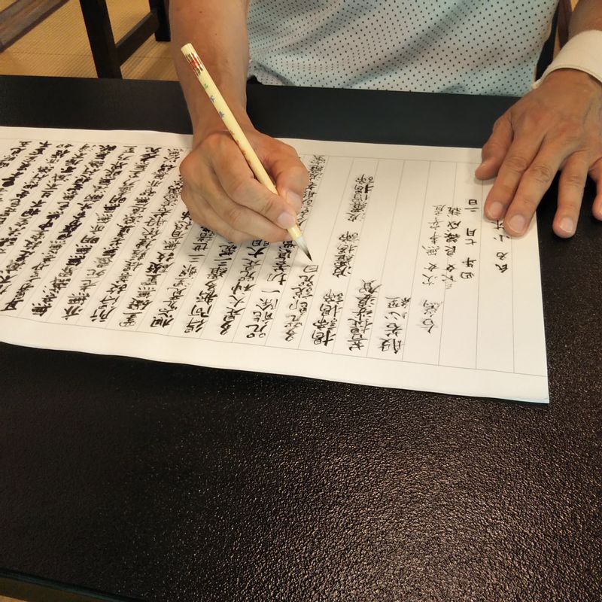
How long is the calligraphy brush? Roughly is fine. 7 inches
